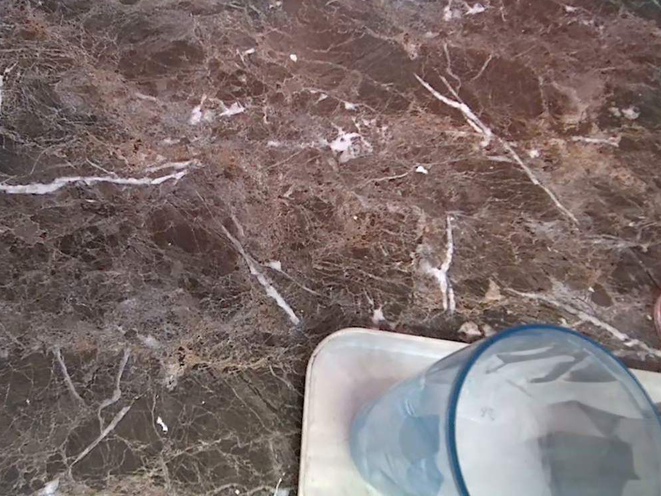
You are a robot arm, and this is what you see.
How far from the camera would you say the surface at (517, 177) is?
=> Roughly 40.3 centimetres.
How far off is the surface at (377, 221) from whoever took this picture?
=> Around 35.3 centimetres.
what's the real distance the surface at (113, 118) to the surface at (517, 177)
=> Somewhere around 32.0 centimetres.
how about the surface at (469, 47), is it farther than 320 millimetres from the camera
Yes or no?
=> yes
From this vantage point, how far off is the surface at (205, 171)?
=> Close to 32.8 centimetres.
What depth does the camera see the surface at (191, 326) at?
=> That's 28.5 centimetres.
